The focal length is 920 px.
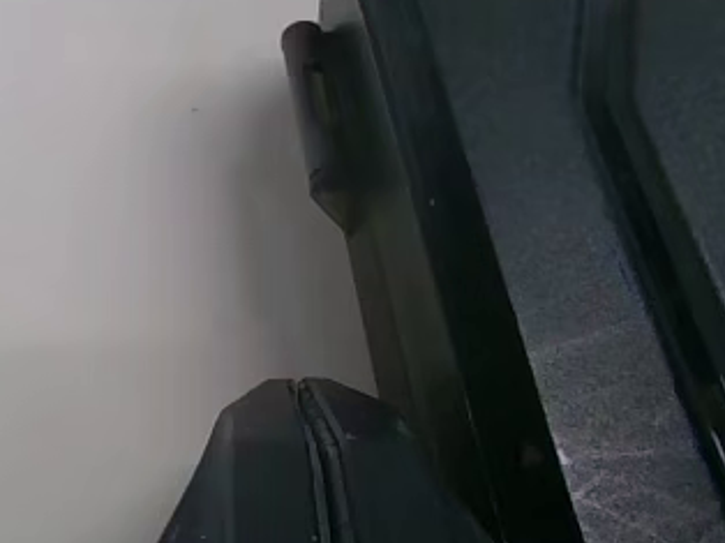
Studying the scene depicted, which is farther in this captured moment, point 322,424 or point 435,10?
point 435,10

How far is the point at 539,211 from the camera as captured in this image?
0.302 ft

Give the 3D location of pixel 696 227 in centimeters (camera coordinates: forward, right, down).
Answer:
(9.5, 3.2, -0.4)

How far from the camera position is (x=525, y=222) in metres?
0.091

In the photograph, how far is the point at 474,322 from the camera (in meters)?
0.084

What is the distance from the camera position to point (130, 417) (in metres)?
0.100

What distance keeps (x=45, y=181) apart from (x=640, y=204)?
73 mm

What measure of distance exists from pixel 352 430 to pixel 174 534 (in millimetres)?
20

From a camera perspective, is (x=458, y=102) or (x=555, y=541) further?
(x=458, y=102)

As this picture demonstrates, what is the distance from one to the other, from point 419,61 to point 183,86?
0.137 ft

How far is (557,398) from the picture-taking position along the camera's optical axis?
0.266 feet

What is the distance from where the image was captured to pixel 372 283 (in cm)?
10.0

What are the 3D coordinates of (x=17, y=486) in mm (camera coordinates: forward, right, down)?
(93, -37, 23)

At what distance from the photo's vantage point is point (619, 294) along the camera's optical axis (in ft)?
0.290

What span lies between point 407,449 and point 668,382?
0.080 feet

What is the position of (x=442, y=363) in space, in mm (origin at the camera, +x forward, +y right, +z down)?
(83, 7, 8)

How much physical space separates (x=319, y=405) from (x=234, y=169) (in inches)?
1.93

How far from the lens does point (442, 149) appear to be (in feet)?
0.313

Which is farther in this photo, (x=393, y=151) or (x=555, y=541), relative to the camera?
(x=393, y=151)

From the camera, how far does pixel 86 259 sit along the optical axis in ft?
0.366
